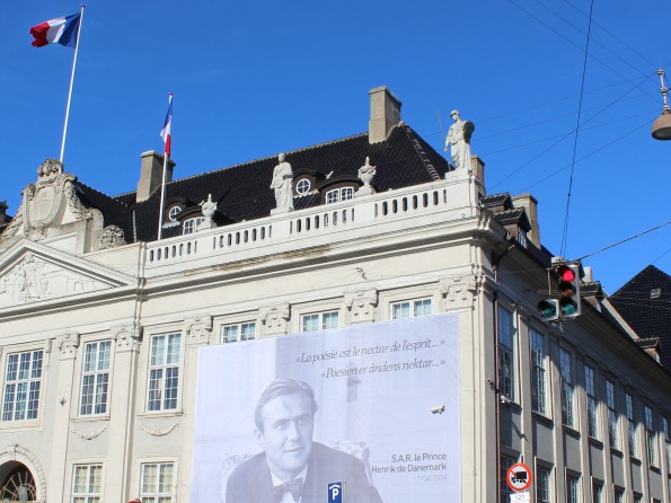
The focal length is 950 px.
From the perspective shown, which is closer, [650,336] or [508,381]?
[508,381]

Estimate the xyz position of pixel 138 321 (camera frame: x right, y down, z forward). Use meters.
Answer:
(-6.94, 2.48, 33.02)

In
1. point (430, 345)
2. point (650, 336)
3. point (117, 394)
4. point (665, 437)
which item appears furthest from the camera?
point (650, 336)

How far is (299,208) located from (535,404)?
35.9ft

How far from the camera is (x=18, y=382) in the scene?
117 feet

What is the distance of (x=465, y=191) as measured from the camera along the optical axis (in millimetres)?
27912

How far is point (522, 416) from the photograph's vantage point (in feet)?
93.5

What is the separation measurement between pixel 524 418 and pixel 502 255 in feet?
16.2

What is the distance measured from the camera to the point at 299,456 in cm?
2806

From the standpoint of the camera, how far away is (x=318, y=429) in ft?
91.9

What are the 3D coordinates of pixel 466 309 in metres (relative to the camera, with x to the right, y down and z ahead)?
(3.66, 1.64, 26.97)

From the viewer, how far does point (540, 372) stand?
31.1 m

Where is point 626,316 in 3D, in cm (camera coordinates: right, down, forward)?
(1797, 405, 6018)

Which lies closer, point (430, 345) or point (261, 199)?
point (430, 345)

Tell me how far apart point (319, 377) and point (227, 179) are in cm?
1540

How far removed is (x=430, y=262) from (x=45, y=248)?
16.2 m

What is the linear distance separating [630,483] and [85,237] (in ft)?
76.7

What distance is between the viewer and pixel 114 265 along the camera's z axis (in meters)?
34.6

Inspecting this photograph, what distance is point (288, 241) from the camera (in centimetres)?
3076

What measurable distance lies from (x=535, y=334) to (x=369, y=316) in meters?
5.98

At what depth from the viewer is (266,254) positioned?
3093cm

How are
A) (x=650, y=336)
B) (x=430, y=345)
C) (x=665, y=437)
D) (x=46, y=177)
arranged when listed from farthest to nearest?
(x=650, y=336) → (x=665, y=437) → (x=46, y=177) → (x=430, y=345)

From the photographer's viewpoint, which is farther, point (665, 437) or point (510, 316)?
point (665, 437)
